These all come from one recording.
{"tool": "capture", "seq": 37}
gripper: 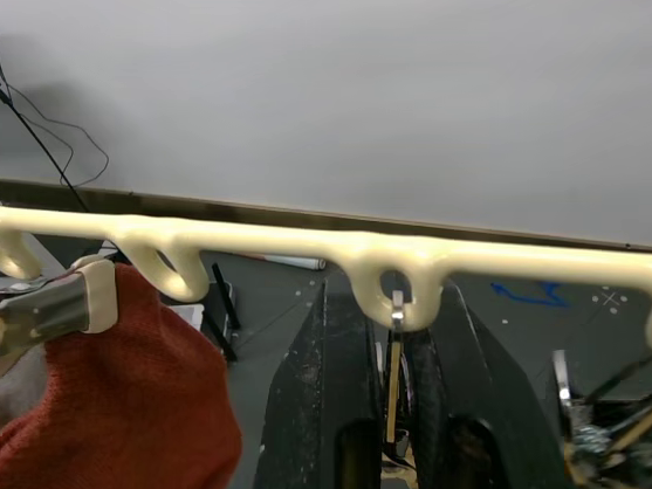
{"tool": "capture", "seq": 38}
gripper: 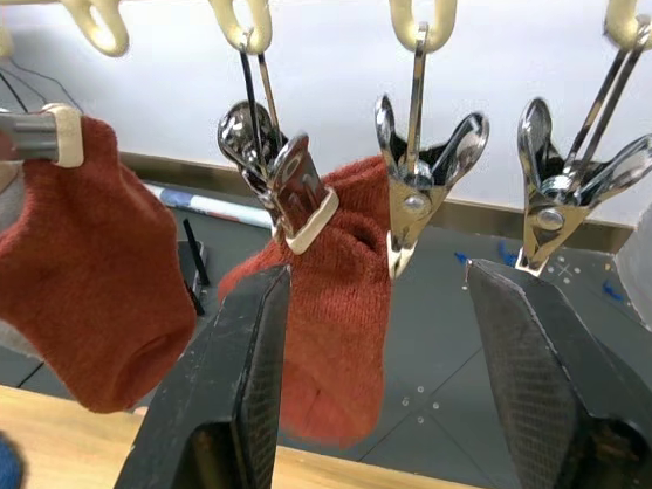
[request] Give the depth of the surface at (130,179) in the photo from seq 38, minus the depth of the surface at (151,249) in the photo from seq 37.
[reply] 0.144 m
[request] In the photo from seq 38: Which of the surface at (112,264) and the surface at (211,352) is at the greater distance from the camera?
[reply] the surface at (112,264)
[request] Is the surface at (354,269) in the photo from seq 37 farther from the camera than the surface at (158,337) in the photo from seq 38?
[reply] no
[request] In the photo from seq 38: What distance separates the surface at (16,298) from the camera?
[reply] 0.191 m
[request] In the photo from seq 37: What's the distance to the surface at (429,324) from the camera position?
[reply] 0.072 m
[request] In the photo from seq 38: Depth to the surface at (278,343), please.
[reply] 0.082 m
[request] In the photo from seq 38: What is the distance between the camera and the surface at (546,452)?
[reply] 0.067 m
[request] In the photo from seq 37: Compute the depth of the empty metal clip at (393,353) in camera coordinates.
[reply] 0.074 m
